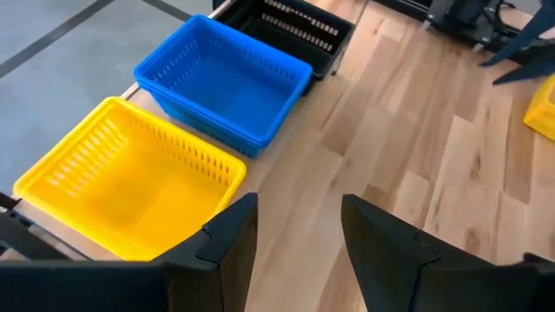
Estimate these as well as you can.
<question>If you compare how far the blue basket at 224,82 and the black basket at 290,24 are from the gripper's fingertips, which one is closer?</question>
<answer>The blue basket.</answer>
<question>Which direction on screen, down or up, brings the black basket at 290,24 to the yellow basket at 132,180?</question>
<answer>Down.</answer>
<question>What horizontal direction in the frame should the yellow basket at 132,180 be shifted so that it lines up with the gripper?</question>
<answer>Right.</answer>
